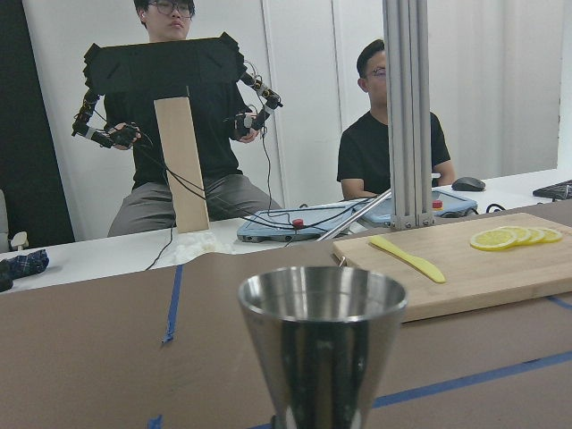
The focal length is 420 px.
Tell me the distance from the camera to the spot at (x=6, y=63). [centimeters]
Answer: 206 cm
What is the distance between the camera and the spot at (x=283, y=139) (centimeters)?
Answer: 258 cm
The spot at (x=277, y=416) vs the spot at (x=231, y=16), which is nearer the lens?
Answer: the spot at (x=277, y=416)
